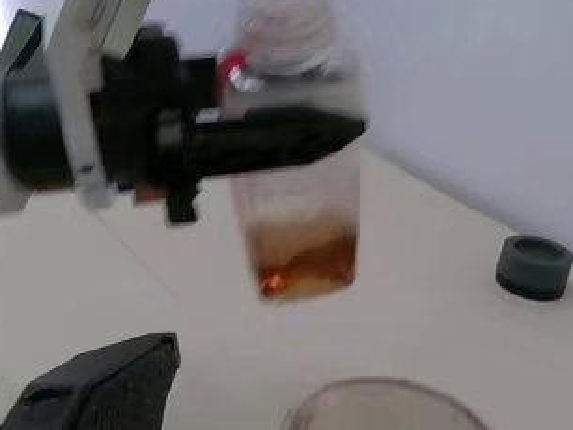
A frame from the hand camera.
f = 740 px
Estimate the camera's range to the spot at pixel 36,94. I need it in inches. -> Depth: 11.4 in.
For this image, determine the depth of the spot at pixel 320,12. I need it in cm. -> Maybe 30.2 cm.
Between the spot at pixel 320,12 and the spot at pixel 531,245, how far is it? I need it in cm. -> I get 41.2 cm.
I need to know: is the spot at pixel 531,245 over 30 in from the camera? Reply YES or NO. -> NO.
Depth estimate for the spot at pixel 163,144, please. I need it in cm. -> Roughly 29.0 cm.
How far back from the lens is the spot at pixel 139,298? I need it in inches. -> It's about 21.8 in away.
